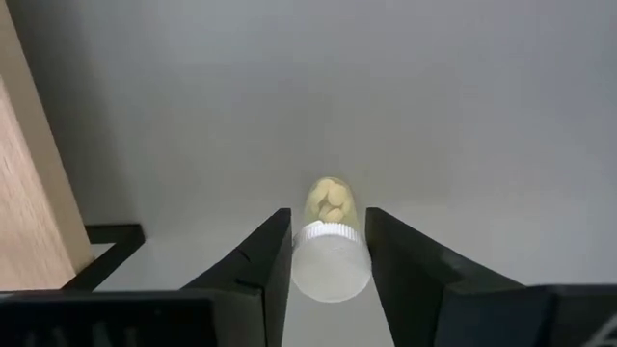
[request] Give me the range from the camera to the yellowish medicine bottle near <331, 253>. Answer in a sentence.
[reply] Along the camera's viewing axis, the yellowish medicine bottle near <331, 253> is 100 millimetres out.
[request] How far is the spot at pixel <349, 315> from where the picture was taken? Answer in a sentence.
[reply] The photo places the spot at pixel <349, 315> at a depth of 183 millimetres.
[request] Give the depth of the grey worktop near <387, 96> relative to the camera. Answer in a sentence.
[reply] The photo places the grey worktop near <387, 96> at a depth of 143 millimetres.
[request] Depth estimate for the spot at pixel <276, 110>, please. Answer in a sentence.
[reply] The estimated depth of the spot at pixel <276, 110> from the camera is 148 millimetres.
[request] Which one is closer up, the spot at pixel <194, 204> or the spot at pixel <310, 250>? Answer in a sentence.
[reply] Of the spot at pixel <194, 204> and the spot at pixel <310, 250>, the one in front from the camera's view is the spot at pixel <310, 250>.
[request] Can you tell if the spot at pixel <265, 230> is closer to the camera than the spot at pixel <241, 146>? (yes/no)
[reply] yes
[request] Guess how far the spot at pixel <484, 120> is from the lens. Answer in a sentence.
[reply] The spot at pixel <484, 120> is at a depth of 143 millimetres.
